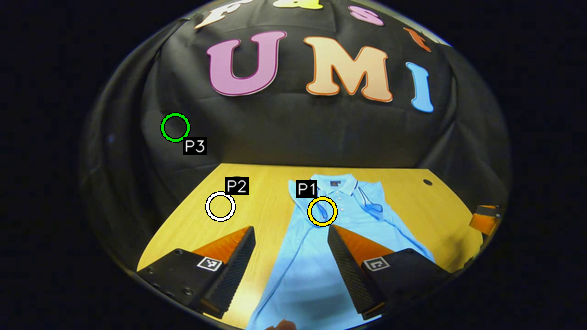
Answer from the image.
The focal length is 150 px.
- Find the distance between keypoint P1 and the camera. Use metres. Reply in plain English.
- Roughly 0.329 m.
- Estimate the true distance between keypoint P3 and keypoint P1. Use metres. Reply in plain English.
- About 0.689 m apart.
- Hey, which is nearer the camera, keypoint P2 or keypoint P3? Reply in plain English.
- Keypoint P2, it seems.
